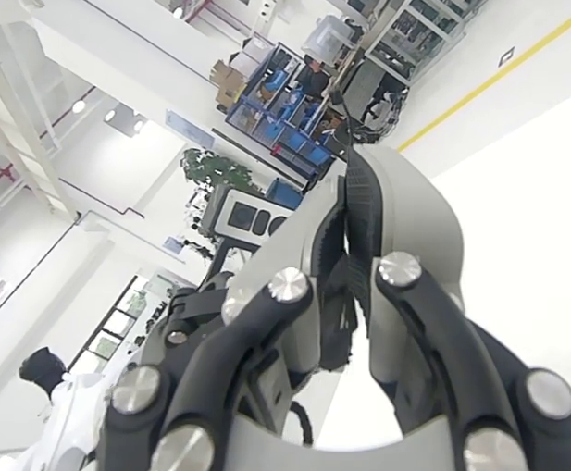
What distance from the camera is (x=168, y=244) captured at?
6.989 m

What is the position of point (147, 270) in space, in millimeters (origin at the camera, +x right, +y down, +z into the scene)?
(-2132, 480, 7177)

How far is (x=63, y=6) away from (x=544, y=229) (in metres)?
4.975

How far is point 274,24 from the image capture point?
19.275 feet

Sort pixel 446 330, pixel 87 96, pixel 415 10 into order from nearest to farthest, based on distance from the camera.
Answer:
pixel 446 330
pixel 415 10
pixel 87 96

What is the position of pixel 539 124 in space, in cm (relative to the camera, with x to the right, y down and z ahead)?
(36.1, -15.7, 52.2)

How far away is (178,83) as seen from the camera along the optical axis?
4.339 m

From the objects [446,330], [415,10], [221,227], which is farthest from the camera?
[415,10]

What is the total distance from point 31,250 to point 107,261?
1030mm

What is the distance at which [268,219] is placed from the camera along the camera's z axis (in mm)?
292

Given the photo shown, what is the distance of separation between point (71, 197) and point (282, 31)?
4149mm

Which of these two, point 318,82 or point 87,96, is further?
point 87,96

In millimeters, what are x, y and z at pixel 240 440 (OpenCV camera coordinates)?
(-6, 31, 71)

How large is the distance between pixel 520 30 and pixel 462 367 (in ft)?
10.079

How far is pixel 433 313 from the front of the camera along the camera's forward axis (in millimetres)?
80

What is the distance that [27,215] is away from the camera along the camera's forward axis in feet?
22.851

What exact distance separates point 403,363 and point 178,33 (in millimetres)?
4890

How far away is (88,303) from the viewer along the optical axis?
687.7 centimetres

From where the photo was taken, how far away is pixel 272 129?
4521 millimetres

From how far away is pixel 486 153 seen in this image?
2.030 ft

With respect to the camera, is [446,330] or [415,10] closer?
[446,330]

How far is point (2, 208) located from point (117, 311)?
2.357 metres

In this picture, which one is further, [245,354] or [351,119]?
[351,119]
